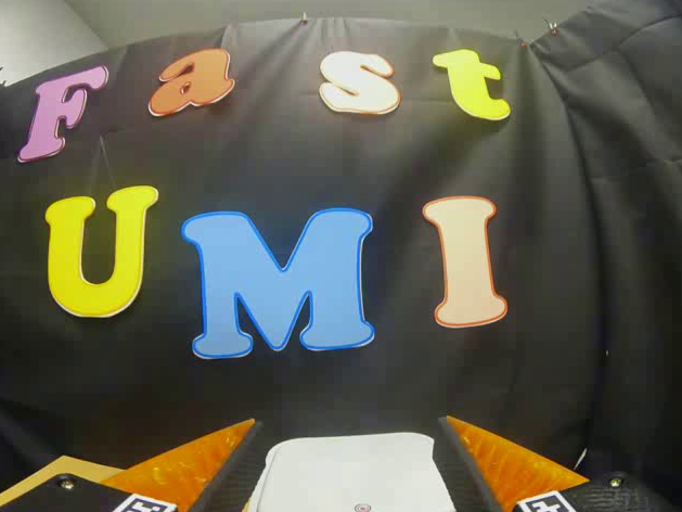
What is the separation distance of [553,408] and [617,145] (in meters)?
0.733

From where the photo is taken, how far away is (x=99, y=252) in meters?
0.568

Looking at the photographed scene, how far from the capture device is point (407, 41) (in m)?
0.729

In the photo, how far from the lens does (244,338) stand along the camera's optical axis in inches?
23.04

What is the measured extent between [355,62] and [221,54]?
1.036 ft

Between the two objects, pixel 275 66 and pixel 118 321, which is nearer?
pixel 118 321

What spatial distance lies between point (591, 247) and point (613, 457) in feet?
1.949

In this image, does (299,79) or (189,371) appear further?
(299,79)

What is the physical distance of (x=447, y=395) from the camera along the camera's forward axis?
626mm

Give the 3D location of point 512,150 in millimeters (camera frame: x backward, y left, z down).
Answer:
(-711, -396, -288)

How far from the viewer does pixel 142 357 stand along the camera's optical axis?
0.558m

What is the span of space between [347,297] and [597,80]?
903mm

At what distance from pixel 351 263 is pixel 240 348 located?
26.7cm

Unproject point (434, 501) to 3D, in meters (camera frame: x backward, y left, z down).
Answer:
(-0.238, -0.086, 0.257)

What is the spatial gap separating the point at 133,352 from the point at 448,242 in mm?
660

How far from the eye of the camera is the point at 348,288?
62.1cm

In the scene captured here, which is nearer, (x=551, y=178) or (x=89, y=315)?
(x=89, y=315)

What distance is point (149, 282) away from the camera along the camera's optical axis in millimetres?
576

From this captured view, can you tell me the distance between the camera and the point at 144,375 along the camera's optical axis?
0.555 metres

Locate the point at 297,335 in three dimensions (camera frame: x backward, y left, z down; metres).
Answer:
(-0.602, 0.078, 0.160)

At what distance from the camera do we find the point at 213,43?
660 millimetres
